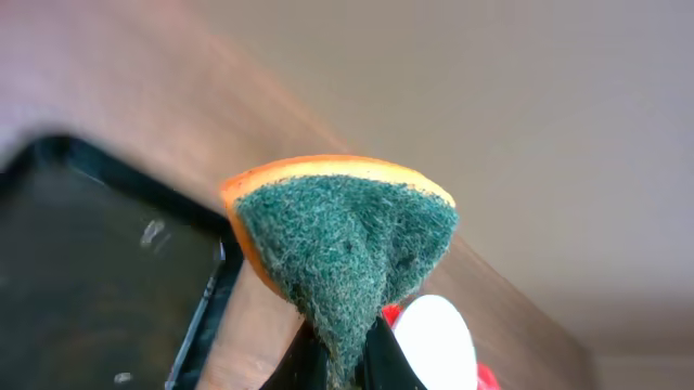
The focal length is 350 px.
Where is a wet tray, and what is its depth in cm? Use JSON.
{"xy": [121, 255], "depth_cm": 28.6}
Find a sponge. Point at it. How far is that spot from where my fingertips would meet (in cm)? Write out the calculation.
Where the fingertips would meet: pixel (343, 320), depth ≈ 9.5 cm
Sponge: pixel (345, 228), depth ≈ 7.9 cm
Ahead = object depth − fingertip depth = 7.9 − 9.5 = -1.6 cm
Right of the fingertips ≈ 0.0 cm
Down from the fingertips ≈ -2.7 cm
Straight-line distance = √(ahead² + right² + down²) = √((-1.6)² + 0.0² + (-2.7)²) = 3.1 cm
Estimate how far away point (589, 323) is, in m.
0.919
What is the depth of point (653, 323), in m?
0.852
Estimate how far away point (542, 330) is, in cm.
82.6
